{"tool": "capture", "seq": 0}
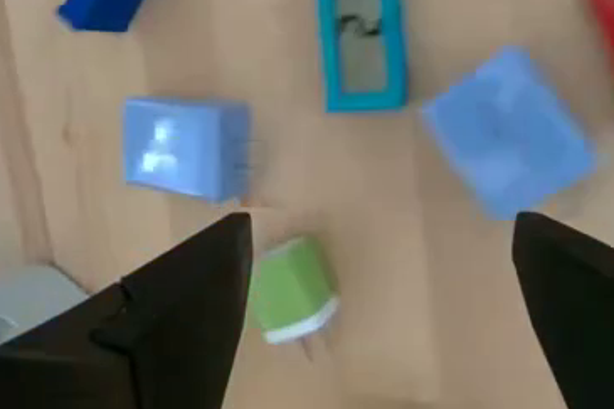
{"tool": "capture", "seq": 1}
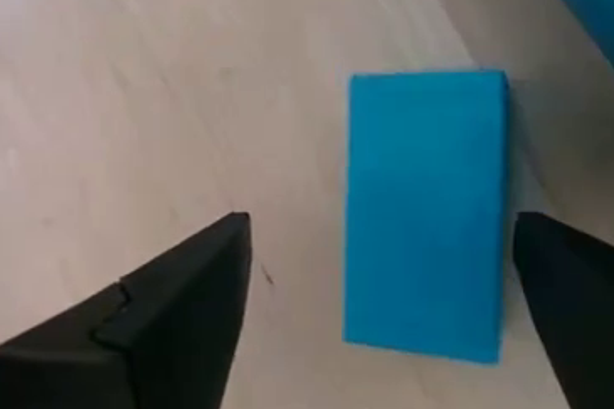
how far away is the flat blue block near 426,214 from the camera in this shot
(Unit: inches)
Along the camera's viewing axis, the flat blue block near 426,214 is 4.5 inches out.
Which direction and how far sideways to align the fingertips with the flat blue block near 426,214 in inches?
Measured sideways from the fingers, the position of the flat blue block near 426,214 is 0.3 inches to the right.
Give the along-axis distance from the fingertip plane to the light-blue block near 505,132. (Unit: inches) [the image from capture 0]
The forward distance from the fingertips along the gripper's axis to the light-blue block near 505,132 is 3.9 inches.
